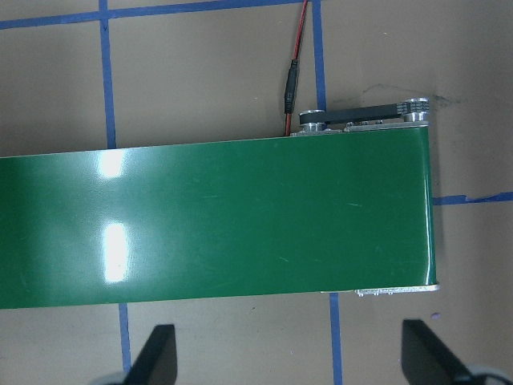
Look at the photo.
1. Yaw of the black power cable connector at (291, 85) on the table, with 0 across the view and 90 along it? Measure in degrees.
83
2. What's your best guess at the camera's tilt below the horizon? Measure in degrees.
87
